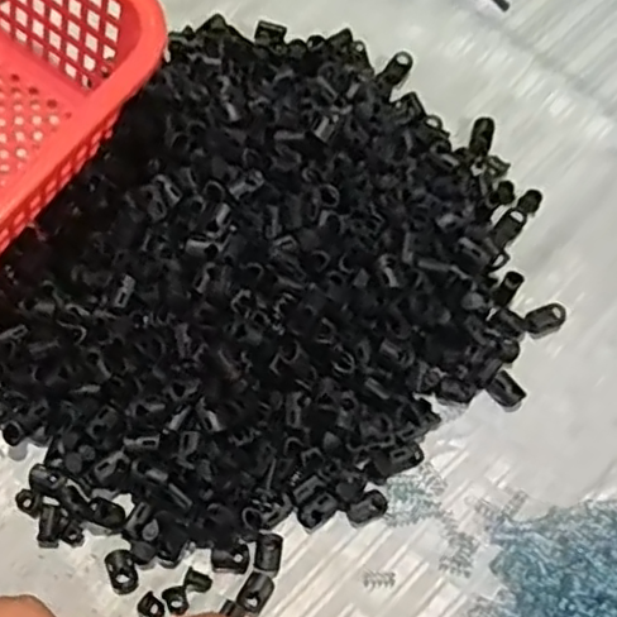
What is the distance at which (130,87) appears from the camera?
0.39 meters

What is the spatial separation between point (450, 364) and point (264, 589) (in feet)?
0.54

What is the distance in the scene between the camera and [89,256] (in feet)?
1.33

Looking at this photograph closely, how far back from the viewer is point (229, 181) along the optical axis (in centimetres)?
42.5

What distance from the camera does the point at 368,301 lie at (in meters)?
0.41

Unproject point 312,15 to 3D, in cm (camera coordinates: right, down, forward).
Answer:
(-0.4, -18.7, 54.8)

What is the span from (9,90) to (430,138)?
25.9cm

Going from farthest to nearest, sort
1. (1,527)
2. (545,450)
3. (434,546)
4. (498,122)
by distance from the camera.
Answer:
(498,122) > (545,450) > (434,546) > (1,527)

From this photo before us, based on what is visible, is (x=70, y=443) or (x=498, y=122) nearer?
(x=70, y=443)

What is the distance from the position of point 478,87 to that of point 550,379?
0.20 meters

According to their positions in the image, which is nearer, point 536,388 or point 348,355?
point 348,355

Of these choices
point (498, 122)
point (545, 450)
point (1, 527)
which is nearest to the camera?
point (1, 527)

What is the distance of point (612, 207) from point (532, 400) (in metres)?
0.14

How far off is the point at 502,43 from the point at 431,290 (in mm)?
217

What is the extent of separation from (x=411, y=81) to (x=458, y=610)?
33.4 centimetres

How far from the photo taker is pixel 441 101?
539 mm

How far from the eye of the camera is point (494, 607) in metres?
0.40

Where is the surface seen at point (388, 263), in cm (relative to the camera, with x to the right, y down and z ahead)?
(3.8, -2.0, 42.2)

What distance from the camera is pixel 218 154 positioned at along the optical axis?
0.43 m

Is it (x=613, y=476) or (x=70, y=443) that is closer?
(x=70, y=443)

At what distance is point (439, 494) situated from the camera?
416mm

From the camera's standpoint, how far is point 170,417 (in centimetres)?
37.3

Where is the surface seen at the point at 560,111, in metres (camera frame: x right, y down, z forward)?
(0.152, -0.117, 0.553)
